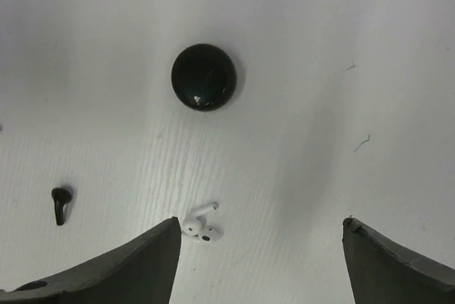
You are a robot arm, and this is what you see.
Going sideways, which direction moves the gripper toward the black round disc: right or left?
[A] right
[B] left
[B] left

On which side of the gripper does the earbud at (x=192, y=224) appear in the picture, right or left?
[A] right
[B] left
[B] left

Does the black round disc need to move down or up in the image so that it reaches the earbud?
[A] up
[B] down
[B] down

